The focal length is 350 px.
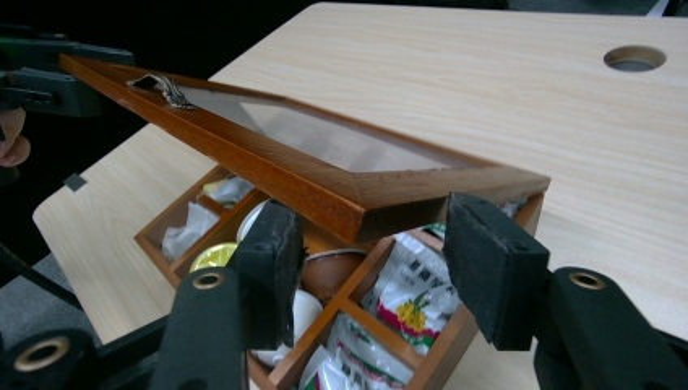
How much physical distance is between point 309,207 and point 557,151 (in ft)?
0.97

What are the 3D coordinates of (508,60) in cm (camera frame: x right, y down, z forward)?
(19.1, -15.5, 40.6)

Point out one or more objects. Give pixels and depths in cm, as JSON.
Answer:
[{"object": "brown pod", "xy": [328, 272], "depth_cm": 23.2}]

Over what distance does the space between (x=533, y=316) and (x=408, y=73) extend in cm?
41.3

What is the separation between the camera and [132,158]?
0.49 metres

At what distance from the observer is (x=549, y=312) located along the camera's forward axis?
0.07 meters

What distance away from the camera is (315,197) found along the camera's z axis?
85 mm

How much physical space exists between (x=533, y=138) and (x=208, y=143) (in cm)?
29.9

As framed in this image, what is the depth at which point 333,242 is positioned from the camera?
0.29 meters

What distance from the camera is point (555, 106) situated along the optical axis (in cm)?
33.9

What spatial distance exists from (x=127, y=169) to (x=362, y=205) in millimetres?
502

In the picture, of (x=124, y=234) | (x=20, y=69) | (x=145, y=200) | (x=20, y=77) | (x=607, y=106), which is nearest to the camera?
(x=20, y=77)

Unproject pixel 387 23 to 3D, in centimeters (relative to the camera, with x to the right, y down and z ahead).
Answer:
(6.8, -26.8, 55.1)

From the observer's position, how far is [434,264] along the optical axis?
215 millimetres

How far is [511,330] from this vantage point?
0.239 ft

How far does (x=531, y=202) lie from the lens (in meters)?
0.22

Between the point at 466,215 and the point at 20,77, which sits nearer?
the point at 466,215

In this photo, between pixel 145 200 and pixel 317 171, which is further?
pixel 145 200
